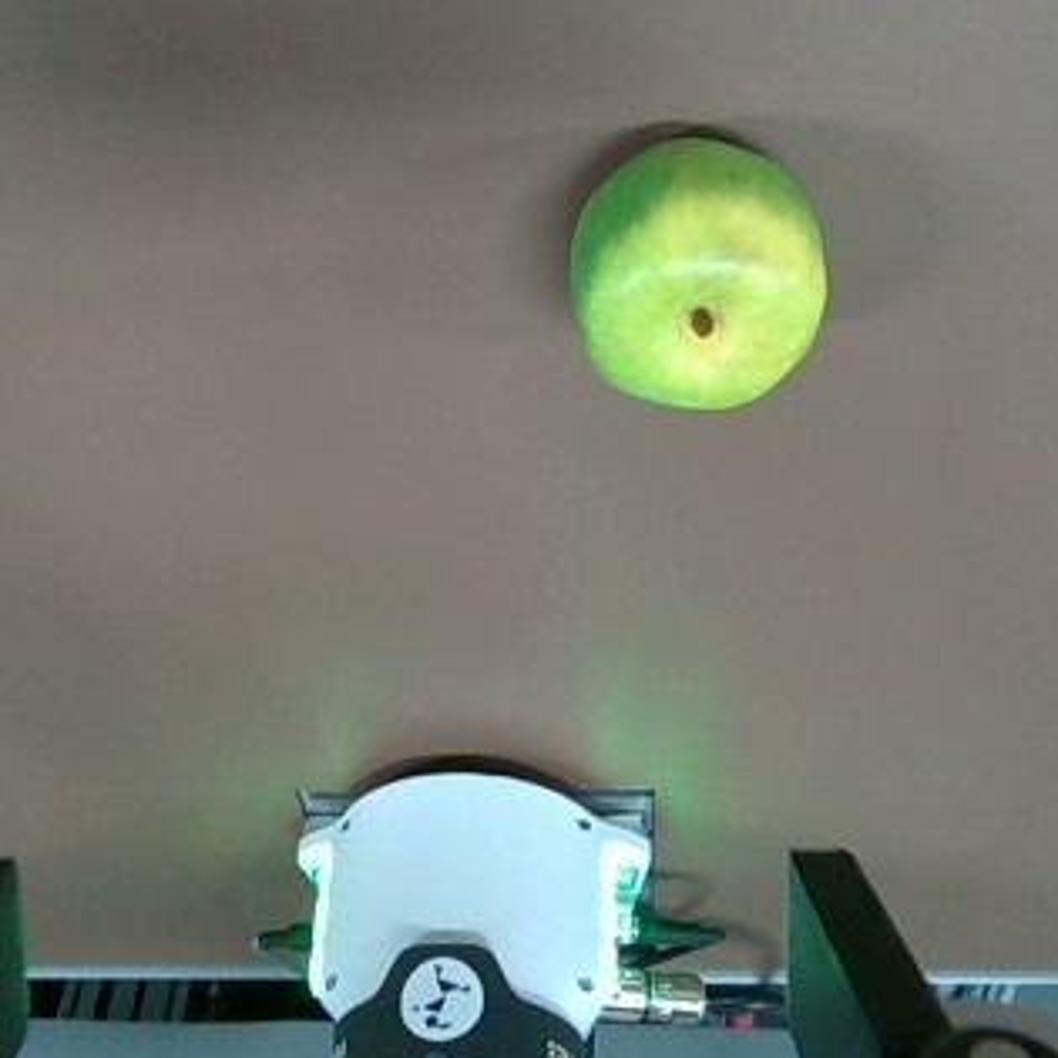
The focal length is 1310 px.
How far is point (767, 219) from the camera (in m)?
0.382
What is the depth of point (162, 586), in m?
0.584
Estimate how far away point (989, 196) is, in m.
0.429
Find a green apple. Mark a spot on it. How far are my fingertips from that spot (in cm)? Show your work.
Where the fingertips would meet: at (405, 878), depth ≈ 16.4 cm
Green apple: at (696, 240), depth ≈ 37.9 cm
Ahead = object depth - fingertip depth = 37.9 - 16.4 = 21.5 cm
Right of the fingertips ≈ 7.1 cm
Down from the fingertips ≈ -10.8 cm
Straight-line distance = √(ahead² + right² + down²) = √(21.5² + 7.1² + (-10.8)²) = 25.1 cm
